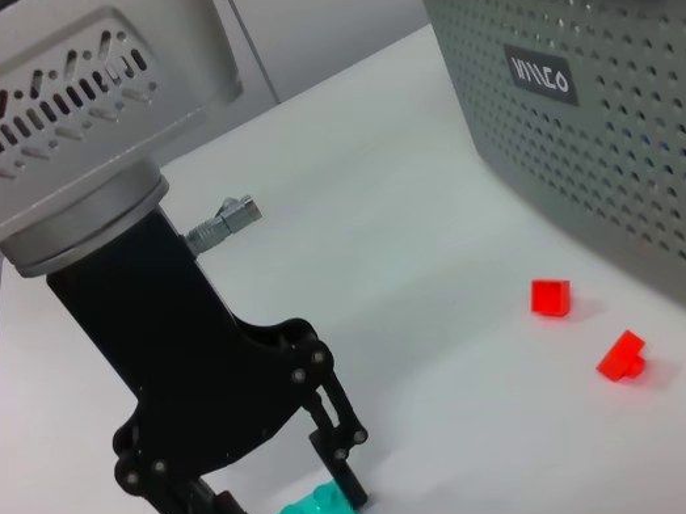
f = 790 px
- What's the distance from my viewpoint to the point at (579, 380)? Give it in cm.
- around 34.2 cm
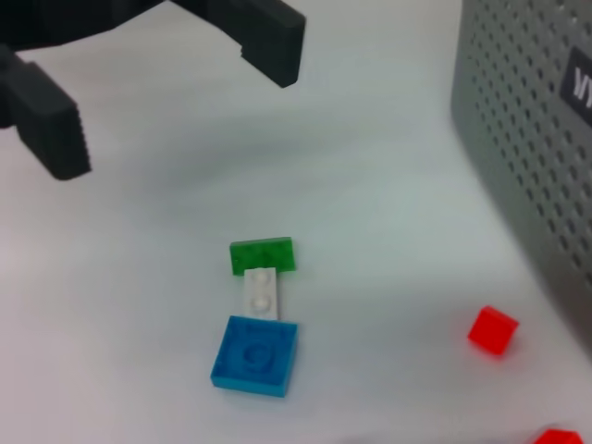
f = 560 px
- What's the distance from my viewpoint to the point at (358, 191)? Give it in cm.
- around 32.3 cm
